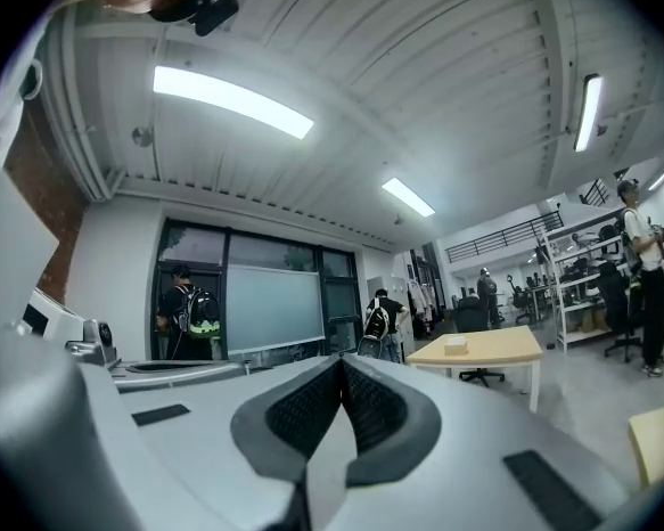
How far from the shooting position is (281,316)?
2.573m

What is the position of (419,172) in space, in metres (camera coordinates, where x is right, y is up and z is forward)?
(1.013, 1.102, 1.739)

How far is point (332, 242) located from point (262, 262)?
52.31 inches

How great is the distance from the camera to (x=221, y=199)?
206.4 centimetres

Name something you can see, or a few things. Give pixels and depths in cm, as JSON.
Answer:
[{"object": "box", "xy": [455, 344], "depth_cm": 103.0}]

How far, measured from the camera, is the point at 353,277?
3701mm

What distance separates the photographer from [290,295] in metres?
2.757

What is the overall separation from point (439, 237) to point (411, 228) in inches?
26.88

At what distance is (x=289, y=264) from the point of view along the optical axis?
9.597 feet

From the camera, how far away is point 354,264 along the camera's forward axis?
377.9 centimetres

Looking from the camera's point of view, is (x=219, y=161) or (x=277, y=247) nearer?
(x=219, y=161)

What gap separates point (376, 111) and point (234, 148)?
1.424m

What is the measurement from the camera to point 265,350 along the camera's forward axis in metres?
2.279

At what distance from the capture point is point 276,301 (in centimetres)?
258.1

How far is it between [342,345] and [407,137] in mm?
3443

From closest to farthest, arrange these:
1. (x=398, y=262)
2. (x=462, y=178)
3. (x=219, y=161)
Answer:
(x=219, y=161)
(x=462, y=178)
(x=398, y=262)

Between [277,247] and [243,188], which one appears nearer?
[243,188]

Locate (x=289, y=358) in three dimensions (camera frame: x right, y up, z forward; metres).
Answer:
(-0.675, -1.447, 2.471)
